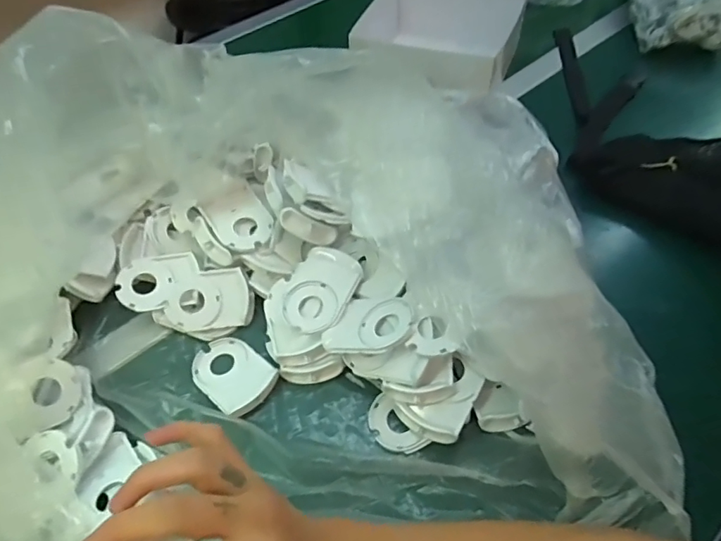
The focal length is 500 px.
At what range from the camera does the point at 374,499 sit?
15.34 inches

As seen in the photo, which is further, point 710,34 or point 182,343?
point 710,34

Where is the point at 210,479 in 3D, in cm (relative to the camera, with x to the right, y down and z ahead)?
(-7.8, 10.8, 25.9)

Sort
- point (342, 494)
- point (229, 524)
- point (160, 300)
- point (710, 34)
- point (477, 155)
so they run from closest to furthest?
point (229, 524) < point (342, 494) < point (477, 155) < point (160, 300) < point (710, 34)

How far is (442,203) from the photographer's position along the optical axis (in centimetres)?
41.5

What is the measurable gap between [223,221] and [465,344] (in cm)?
27.6

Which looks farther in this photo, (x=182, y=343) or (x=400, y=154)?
(x=182, y=343)

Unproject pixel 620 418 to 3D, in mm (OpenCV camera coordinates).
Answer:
(188, 107, 360)

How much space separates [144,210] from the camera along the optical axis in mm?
529

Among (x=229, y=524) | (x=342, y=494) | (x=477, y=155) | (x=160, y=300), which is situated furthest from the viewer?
(x=160, y=300)

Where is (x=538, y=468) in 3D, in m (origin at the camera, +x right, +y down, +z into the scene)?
(0.142, 0.157, 0.396)

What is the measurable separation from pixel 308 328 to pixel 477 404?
0.534ft

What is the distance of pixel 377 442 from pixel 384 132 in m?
0.27

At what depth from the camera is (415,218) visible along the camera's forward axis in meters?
0.42

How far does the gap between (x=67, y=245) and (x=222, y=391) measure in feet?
0.66

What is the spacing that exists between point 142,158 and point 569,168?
513 millimetres

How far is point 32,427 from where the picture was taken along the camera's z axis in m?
0.40

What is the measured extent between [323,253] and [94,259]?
0.754ft

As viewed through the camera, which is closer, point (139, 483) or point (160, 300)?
point (139, 483)

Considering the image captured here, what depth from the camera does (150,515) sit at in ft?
0.78

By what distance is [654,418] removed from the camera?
1.161ft

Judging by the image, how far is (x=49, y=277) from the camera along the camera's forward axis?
45.3 centimetres

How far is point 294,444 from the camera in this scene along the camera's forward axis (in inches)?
16.49
